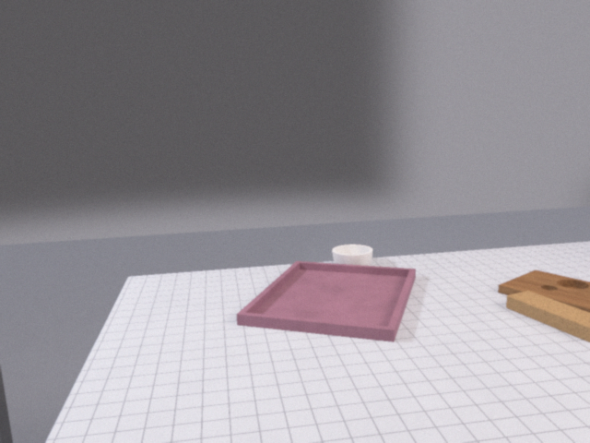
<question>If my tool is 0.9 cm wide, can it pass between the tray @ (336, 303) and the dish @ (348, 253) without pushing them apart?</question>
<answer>No</answer>
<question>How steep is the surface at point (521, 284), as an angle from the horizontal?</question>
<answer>Approximately 0 degrees</answer>
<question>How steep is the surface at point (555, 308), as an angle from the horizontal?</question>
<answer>Approximately 1 degree</answer>
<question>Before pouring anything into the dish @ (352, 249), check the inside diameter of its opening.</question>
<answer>Approximately 5.5 cm</answer>
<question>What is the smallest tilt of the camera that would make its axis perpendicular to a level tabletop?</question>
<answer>Approximately 78 degrees</answer>
